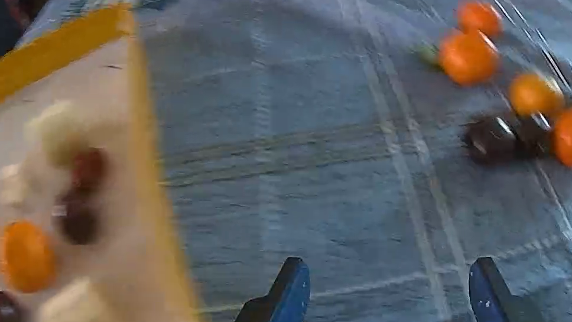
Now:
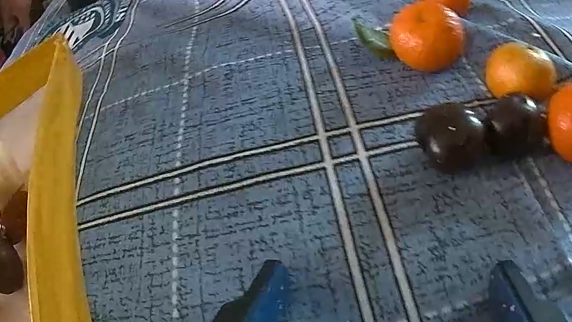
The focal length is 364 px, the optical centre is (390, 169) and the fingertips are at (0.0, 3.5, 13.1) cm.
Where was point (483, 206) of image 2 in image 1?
[508, 192]
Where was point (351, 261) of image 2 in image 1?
[417, 222]
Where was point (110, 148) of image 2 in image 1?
[189, 117]
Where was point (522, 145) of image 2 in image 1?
[537, 151]
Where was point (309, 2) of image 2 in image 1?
[366, 10]
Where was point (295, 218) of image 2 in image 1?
[372, 188]
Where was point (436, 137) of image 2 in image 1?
[478, 140]
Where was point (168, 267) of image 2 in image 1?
[266, 221]
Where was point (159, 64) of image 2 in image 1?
[229, 46]
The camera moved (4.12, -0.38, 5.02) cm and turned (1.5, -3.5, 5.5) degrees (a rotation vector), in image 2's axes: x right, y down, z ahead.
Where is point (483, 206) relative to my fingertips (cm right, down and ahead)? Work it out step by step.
In image 1: (508, 192)
Lens distortion: too large to triangulate
Estimated depth ≈ 14.0 cm
Right of the camera = (x - centre x) * depth / focal length = (483 - 390) * 14.0 / 364 = 3.6 cm
Down from the camera = (y - centre y) * depth / focal length = (206 - 169) * 14.0 / 364 = 1.4 cm
Offset = (right, down, depth) - fingertips = (3.6, 1.4, 14.0) - (0.0, 3.5, 13.1) = (3.6, -2.1, 0.9) cm
Between the fingers? maybe
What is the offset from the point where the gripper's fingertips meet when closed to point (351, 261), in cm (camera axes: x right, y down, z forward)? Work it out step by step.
In image 1: (417, 222)
Lens distortion: small
Corrected for the turn = (417, 222) rotated by (-1.5, 3.5, -5.5) degrees = (445, 228)
Disparity in x = 445 - 351 = 94 px
Pixels from centre = 445 - 390 = 55 px
Depth = (focal length * move right - pixels from centre * move ahead) / disparity = (364 * 4.12 - 55 * 5.02) / 94 = (1499.68 - 276.1) / 94 = 1223.58 / 94 = 13.0 cm
Right of the camera = (x - centre x) * depth / focal length = (351 - 390) * 13.0 / 364 = -1.4 cm
Down from the camera = (y - centre y) * depth / focal length = (261 - 169) * 13.0 / 364 = 3.3 cm
Offset = (right, down, depth) - fingertips = (-1.4, 3.3, 13.0) - (0.0, 3.5, 13.1) = (-1.4, -0.2, -0.1) cm
Between the fingers? yes
